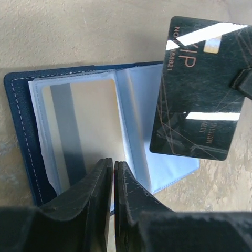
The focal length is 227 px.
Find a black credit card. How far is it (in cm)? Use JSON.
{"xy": [205, 89], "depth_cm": 13.9}
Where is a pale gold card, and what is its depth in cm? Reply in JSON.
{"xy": [83, 120], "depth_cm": 13.9}
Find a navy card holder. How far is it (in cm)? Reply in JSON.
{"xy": [20, 132], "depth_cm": 12.2}
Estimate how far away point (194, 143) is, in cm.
15.2
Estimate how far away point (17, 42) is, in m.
0.125
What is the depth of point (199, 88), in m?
0.140
